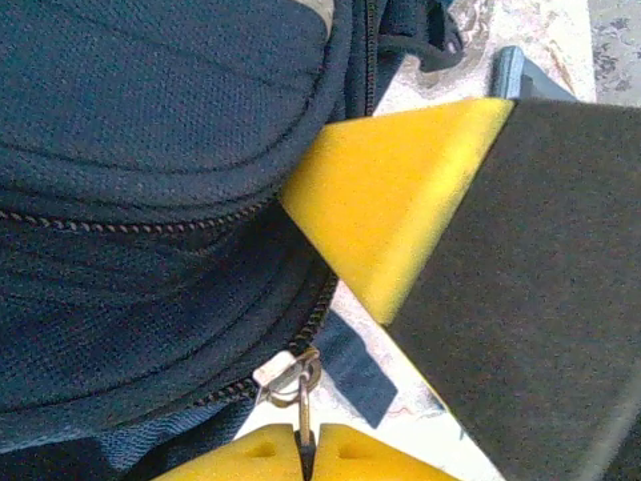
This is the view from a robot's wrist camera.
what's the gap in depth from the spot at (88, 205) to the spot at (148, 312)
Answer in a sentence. The spot at (148, 312) is 1.1 inches farther back.
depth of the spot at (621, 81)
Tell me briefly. 19.2 inches, roughly.
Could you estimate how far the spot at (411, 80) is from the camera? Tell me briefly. 11.9 inches from the camera.
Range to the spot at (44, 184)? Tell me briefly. 2.9 inches, roughly.
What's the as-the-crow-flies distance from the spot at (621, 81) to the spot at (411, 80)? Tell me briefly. Around 11.5 inches, point to point.
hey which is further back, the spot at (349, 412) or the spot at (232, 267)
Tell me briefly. The spot at (349, 412).
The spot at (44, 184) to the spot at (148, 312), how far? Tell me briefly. 1.6 inches
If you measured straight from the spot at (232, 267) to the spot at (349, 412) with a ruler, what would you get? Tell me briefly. About 7.1 inches, straight-line.
